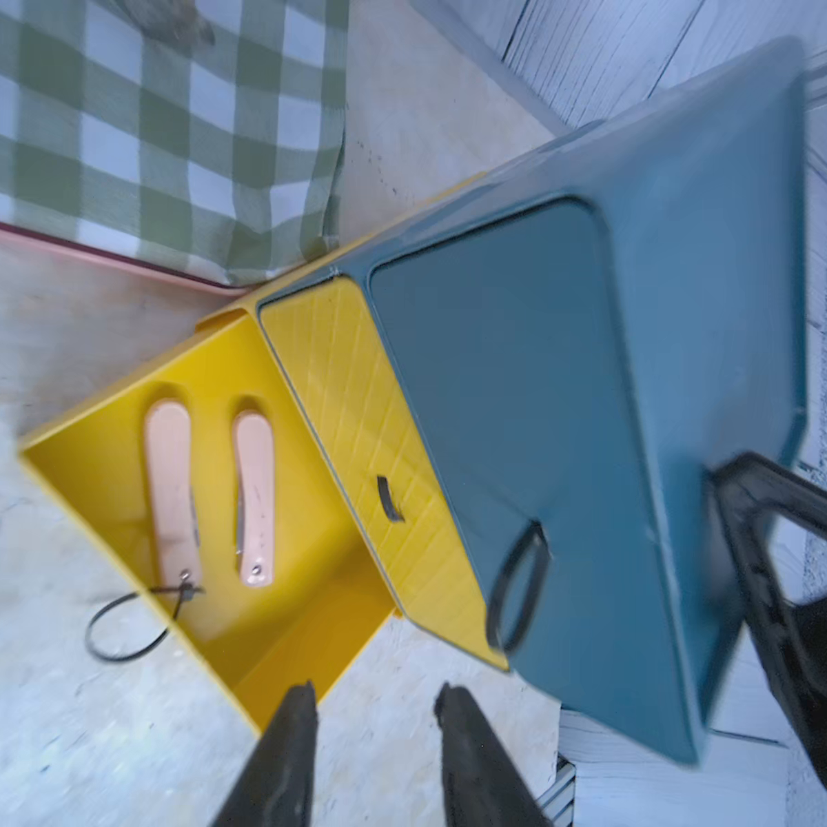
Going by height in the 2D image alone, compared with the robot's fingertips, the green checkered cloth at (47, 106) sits higher.
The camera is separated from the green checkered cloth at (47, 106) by 200 mm.
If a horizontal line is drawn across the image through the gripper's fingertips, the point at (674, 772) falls below it.
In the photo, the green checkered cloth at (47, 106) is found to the left of the gripper.
